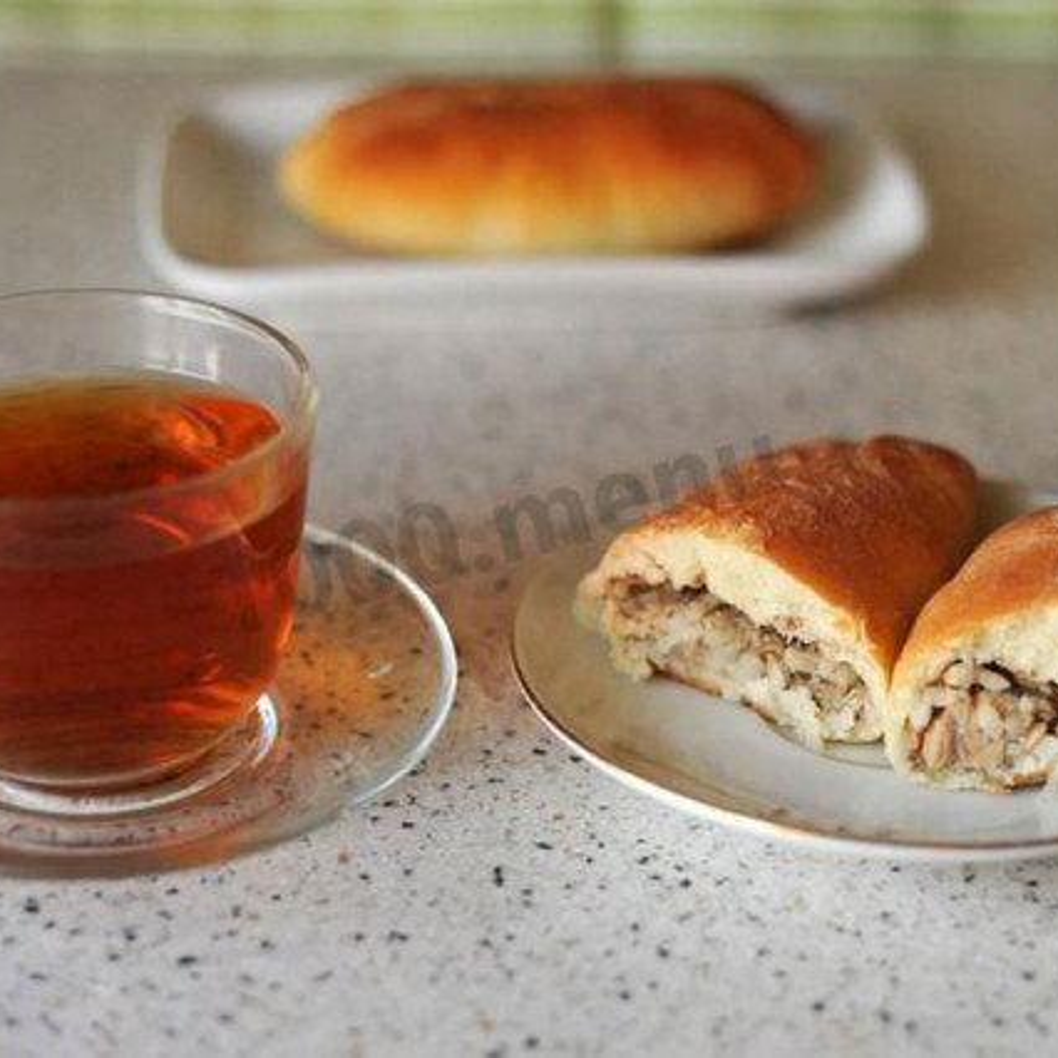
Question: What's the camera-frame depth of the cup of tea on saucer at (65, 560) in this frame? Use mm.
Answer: 558 mm

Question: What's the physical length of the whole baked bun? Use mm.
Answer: 148 mm

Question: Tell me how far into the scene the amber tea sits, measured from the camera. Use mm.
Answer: 559 mm

